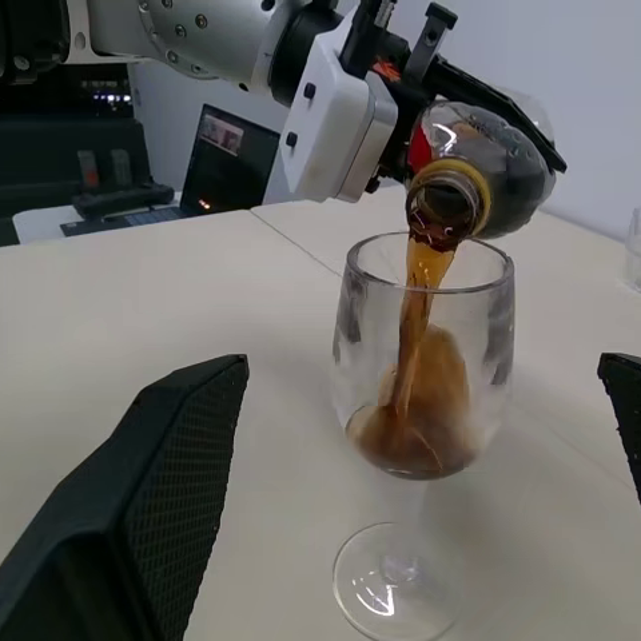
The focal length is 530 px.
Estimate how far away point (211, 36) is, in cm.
24.5
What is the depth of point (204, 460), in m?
0.079
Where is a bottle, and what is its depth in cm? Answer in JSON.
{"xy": [480, 180], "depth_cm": 17.4}
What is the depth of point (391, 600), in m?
0.270
